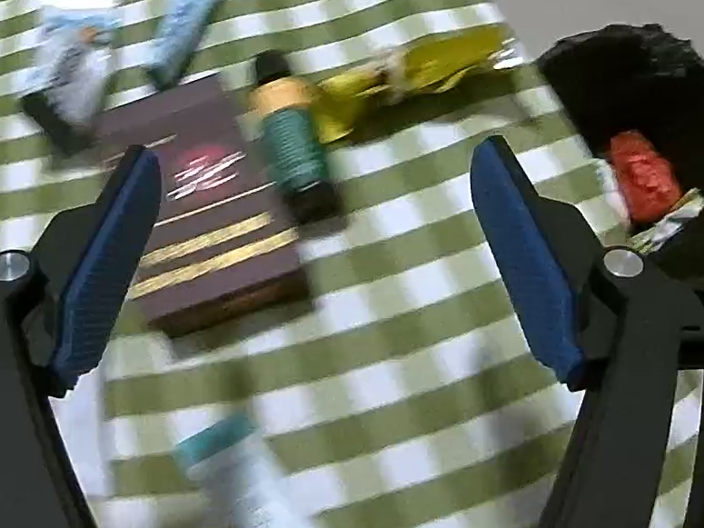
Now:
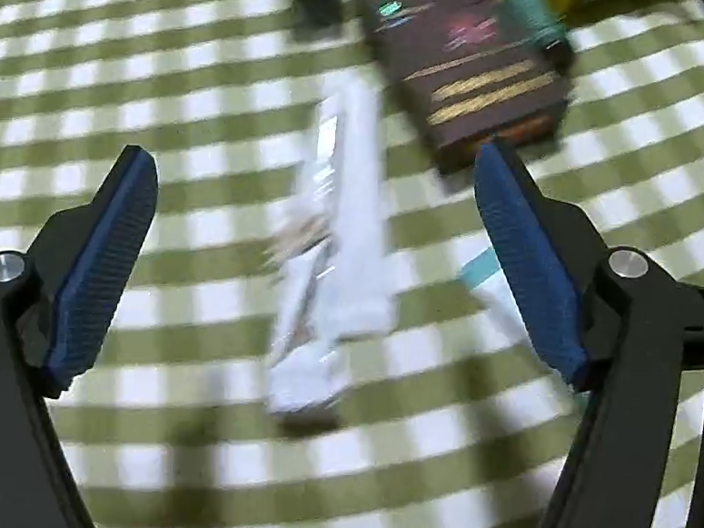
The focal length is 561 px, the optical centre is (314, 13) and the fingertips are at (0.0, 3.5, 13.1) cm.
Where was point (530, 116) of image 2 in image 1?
[256, 287]
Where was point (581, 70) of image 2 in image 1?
[362, 202]
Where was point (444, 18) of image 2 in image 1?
[184, 154]
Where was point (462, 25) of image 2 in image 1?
[199, 164]
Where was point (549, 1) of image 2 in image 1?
[320, 120]
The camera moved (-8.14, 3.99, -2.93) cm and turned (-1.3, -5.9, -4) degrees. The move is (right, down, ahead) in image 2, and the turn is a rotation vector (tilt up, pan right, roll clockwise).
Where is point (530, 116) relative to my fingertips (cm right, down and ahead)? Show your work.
Same point in image 1: (256, 287)
Lens distortion: too large to triangulate
Depth by eye ≈ 18.0 cm
Right of the camera ≈ 7.4 cm
Down from the camera ≈ 3.5 cm
Offset = (right, down, depth) − fingertips = (7.4, 3.5, 18.0) − (0.0, 3.5, 13.1) = (7.4, 0.0, 4.9) cm
Between the fingers? no
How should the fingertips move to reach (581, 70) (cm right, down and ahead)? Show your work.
Same point in image 1: (362, 202)
Lens distortion: too large to triangulate
Depth by eye ≈ 21.6 cm
Right of the camera ≈ 11.3 cm
Down from the camera ≈ 2.4 cm
Offset = (right, down, depth) − fingertips = (11.3, 2.4, 21.6) − (0.0, 3.5, 13.1) = (11.3, -1.1, 8.5) cm
Between the fingers? no
